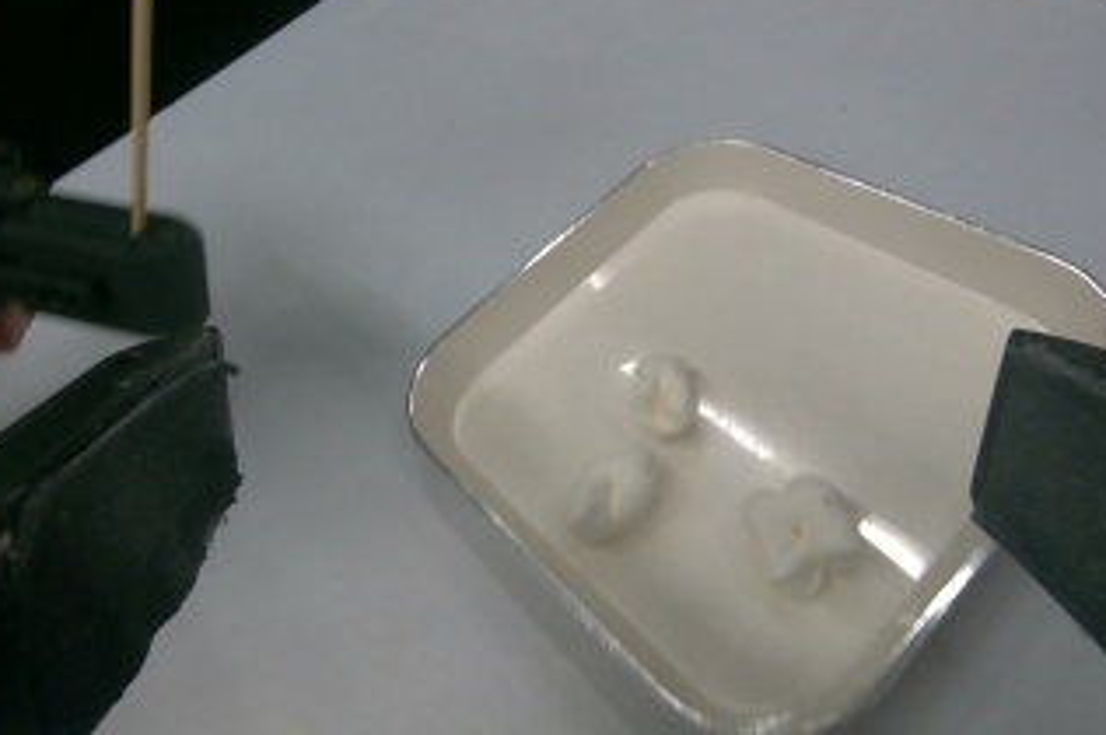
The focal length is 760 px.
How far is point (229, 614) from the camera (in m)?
0.23
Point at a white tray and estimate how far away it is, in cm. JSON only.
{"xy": [838, 302], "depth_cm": 22.6}
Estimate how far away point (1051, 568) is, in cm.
7.7
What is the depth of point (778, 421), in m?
0.21
